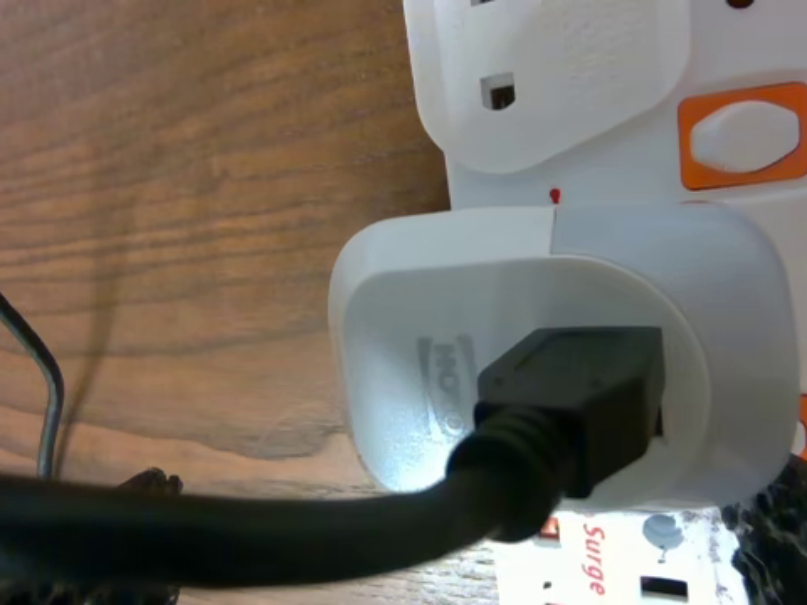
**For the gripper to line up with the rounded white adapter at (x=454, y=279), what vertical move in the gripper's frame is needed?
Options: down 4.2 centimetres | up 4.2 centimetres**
up 4.2 centimetres

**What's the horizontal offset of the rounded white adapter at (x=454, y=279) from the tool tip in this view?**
Right 0.4 centimetres

